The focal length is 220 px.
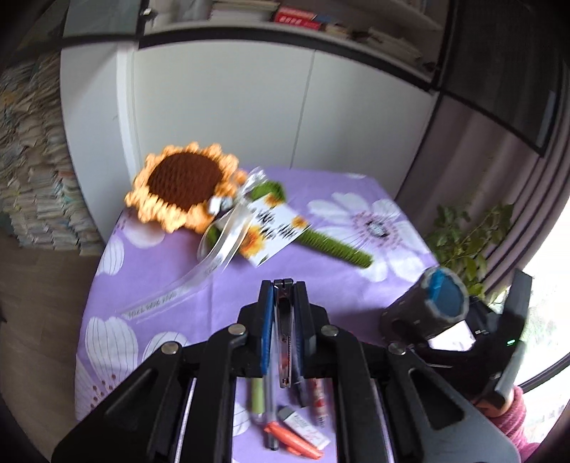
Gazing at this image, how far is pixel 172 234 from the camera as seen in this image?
0.305 metres

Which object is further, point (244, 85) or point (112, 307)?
point (244, 85)

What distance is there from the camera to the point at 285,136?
64.8cm

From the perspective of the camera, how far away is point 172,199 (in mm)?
290

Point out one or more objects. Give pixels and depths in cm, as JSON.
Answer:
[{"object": "purple flowered tablecloth", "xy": [320, 277], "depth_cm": 29.5}, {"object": "crocheted sunflower", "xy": [181, 185], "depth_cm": 29.3}]

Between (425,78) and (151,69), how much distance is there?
930 mm

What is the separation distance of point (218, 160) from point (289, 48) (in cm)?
40.4

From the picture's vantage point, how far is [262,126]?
0.607m

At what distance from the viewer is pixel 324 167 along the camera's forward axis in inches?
29.99

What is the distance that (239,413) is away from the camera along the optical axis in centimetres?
15.4

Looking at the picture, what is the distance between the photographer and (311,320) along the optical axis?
8.5cm

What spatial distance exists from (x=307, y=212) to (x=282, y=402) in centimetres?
30.8

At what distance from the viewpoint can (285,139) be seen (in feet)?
2.150

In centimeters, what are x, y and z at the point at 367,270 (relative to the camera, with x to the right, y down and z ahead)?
(12.5, 5.7, 31.8)

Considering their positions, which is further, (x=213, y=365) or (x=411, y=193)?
(x=411, y=193)

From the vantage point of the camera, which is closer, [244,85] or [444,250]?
[244,85]

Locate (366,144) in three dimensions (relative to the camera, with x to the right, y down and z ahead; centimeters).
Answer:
(29.5, -32.4, 72.2)

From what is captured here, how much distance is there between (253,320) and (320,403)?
164mm
